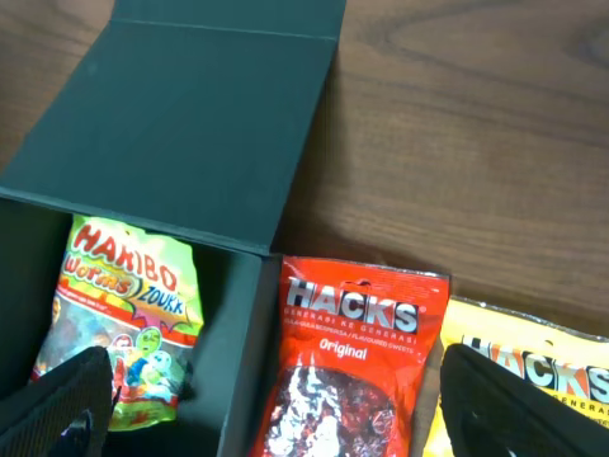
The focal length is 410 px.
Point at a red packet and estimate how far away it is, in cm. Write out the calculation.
Pixel: (363, 311)
Edges: (280, 354), (420, 377)
Size in pixels = sqrt((420 - 280)^2 + (377 - 354)^2) = 142 px
Real size ≈ 9.3 cm
Depth = focal length * real size / size in pixels = 410 * 9.3 / 142 = 26.9 cm
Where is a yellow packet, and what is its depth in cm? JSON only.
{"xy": [580, 366], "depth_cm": 25.2}
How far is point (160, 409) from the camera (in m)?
0.303
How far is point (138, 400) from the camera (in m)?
0.305
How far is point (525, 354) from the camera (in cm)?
25.8
